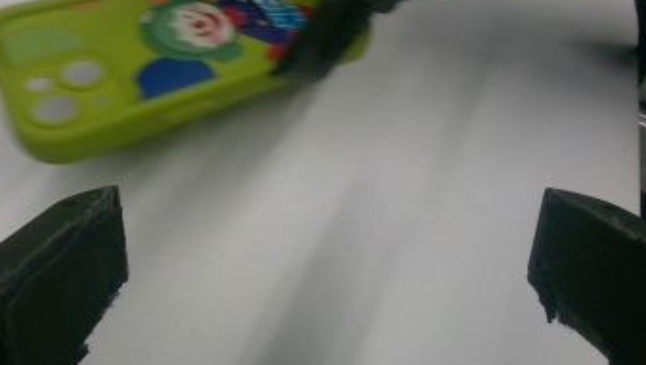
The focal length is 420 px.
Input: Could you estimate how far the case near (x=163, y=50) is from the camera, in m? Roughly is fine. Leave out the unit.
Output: 0.15
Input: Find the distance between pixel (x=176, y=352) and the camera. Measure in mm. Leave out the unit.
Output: 150
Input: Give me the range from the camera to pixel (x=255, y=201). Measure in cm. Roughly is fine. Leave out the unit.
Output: 19
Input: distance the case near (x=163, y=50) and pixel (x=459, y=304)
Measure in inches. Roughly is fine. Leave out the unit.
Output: 6
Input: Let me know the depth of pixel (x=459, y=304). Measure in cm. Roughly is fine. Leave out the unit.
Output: 18
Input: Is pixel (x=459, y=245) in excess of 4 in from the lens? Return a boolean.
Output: True
